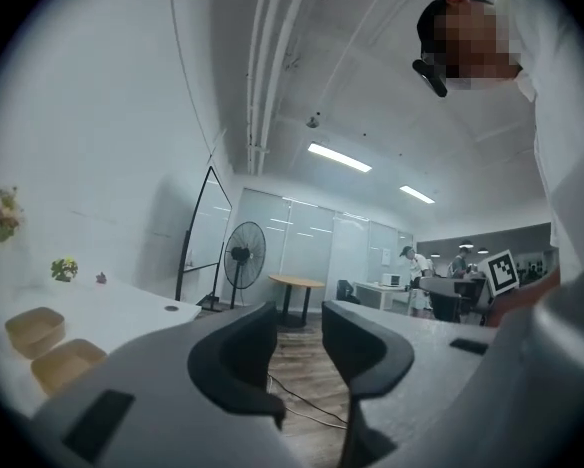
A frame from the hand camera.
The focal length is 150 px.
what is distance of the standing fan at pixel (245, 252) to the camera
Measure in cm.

approx. 188.2 cm

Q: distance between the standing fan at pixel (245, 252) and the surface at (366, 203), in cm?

approx. 389.6 cm

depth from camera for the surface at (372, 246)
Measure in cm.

approx. 398.2 cm

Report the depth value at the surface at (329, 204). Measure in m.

approx. 3.908 m

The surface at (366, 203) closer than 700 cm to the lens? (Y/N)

Y

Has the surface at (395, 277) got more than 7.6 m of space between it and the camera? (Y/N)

N

